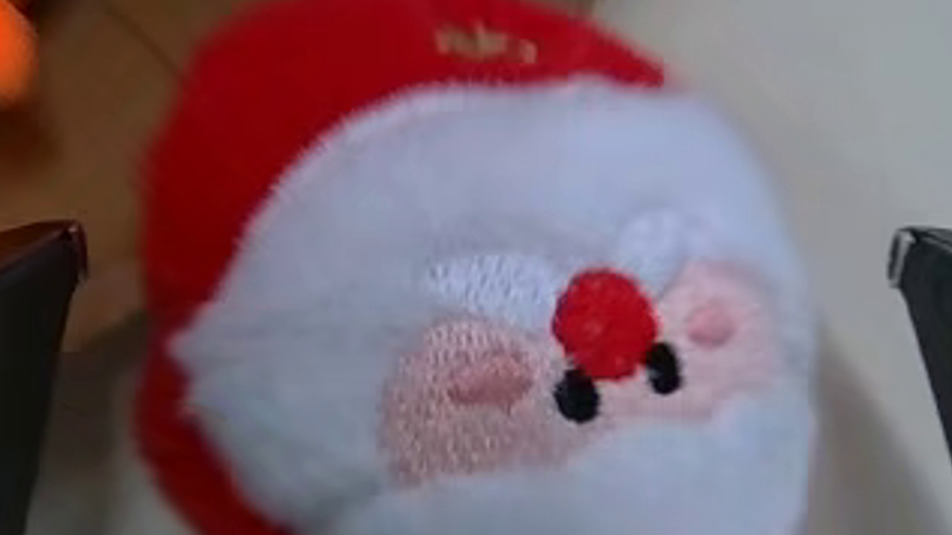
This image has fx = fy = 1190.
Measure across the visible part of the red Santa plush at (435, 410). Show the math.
Physical span ≈ 5.6 cm
Endpoints: (139, 400), (811, 424)
Apparent span = sqrt((811 - 139)^2 + (424 - 400)^2) = 672 px
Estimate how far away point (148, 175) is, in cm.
10.4
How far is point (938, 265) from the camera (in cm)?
9.8
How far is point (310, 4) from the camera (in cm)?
10.3
